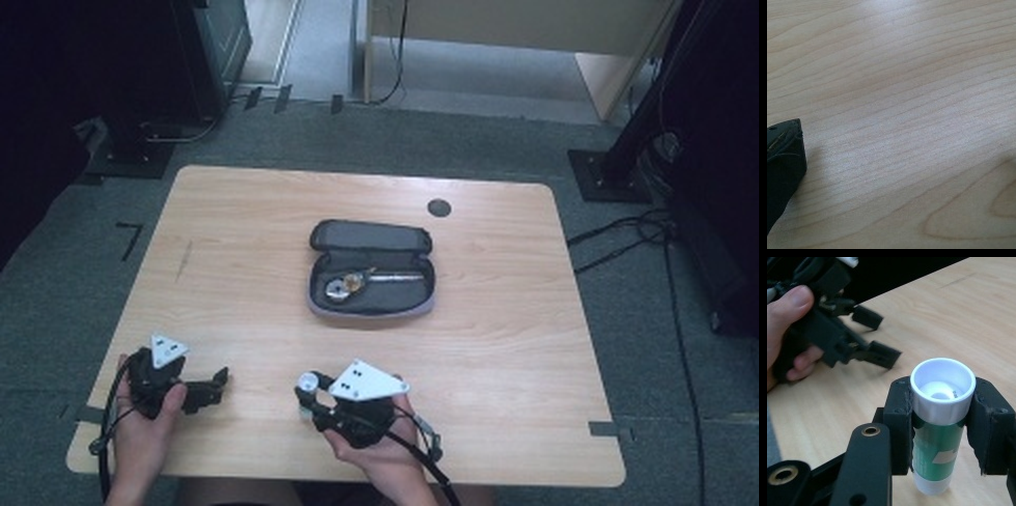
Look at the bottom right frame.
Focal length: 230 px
Question: What is the distance between the camera and the glue stick at pixel [939, 428], in cm? Just the number.
Answer: 8.8

Question: What is the distance between the camera and the spot at [952, 464], in cm? Just the number.
Answer: 12.1

Question: What is the distance between the camera and the spot at [830, 436], in cm? Just the number.
Answer: 21.9

Question: What is the distance between the camera and the spot at [878, 320], in cm? Just the number.
Answer: 32.7

Question: What is the distance between the camera and the spot at [770, 284], in cm? Just the number.
Answer: 26.8

Question: What is the distance between the camera and the spot at [931, 303], in cm? Just the number.
Answer: 36.2

Question: camera to the spot at [938, 307] distance pls
Measure in cm. Just the number.
Answer: 34.7

